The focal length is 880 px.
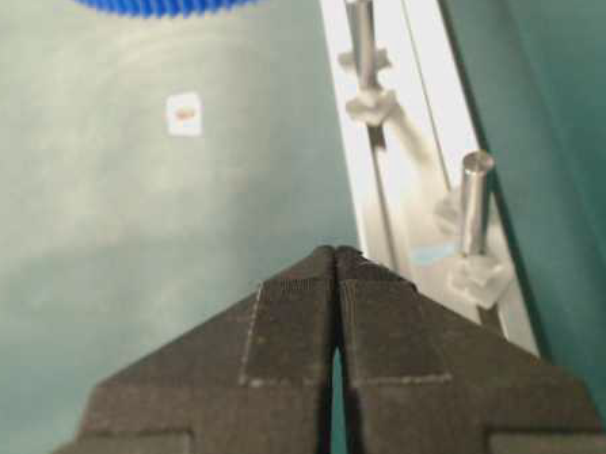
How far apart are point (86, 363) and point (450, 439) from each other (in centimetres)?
31.4

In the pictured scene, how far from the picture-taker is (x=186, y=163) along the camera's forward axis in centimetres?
44.1

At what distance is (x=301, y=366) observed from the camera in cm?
10.3

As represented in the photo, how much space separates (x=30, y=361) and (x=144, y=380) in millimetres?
302

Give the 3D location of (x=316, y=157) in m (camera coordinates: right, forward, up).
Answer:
(0.007, 0.433, 0.034)

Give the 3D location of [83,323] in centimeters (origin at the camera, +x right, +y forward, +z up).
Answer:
(-9.6, 38.9, -4.2)

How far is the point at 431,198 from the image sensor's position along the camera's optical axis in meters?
0.386

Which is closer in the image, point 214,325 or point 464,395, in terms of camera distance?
point 464,395

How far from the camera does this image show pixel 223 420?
0.088m

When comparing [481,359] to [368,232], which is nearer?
[481,359]

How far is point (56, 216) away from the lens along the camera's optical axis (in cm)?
43.0

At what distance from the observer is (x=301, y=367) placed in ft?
0.337

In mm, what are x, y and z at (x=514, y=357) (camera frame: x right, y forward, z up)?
(24, 100, -15)

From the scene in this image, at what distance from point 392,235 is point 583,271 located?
8.3 centimetres

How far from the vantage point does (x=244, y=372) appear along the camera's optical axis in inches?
3.91

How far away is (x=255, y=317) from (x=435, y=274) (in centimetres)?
25.0

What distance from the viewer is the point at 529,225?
391 mm

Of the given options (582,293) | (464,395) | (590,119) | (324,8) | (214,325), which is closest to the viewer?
(464,395)

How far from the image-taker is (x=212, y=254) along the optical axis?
0.404 metres

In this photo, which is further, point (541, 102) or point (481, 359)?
point (541, 102)

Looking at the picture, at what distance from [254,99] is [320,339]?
1.185 feet

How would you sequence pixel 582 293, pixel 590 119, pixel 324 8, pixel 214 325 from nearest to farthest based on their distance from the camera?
pixel 214 325 < pixel 582 293 < pixel 590 119 < pixel 324 8

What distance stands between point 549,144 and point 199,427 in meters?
0.362
